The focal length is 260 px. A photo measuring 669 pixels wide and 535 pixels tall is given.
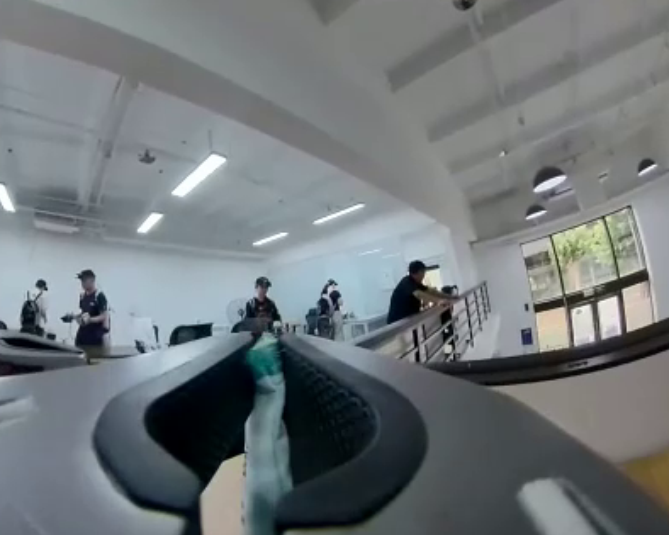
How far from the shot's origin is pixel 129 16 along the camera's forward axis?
1.435 feet

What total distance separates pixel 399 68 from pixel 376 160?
1846mm

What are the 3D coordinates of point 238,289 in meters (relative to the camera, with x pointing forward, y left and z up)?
(6.282, 2.400, -0.623)

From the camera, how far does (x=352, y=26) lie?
1912 mm

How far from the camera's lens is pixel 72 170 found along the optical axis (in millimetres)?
2603

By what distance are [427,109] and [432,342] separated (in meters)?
3.189

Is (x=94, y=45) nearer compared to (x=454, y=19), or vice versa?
(x=94, y=45)

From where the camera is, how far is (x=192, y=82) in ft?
2.502

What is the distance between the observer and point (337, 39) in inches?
77.05

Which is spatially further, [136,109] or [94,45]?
[136,109]

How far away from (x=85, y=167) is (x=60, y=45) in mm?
3834

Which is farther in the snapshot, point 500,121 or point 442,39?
point 500,121

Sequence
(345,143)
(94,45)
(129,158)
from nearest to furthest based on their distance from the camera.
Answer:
1. (94,45)
2. (345,143)
3. (129,158)

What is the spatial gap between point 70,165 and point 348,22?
14.893ft

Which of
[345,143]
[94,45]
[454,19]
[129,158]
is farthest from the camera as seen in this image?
[129,158]

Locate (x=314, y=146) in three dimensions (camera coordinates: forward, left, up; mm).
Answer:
(1473, 100, 741)

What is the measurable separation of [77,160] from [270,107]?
3.931m

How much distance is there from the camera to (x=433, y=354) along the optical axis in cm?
259.3

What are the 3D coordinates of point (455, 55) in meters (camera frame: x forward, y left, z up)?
(2.329, -1.570, 2.330)

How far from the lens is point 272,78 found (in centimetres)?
104.3

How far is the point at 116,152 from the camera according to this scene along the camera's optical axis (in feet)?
8.873

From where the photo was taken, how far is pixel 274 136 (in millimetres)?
1273

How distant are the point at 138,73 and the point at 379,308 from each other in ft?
18.725
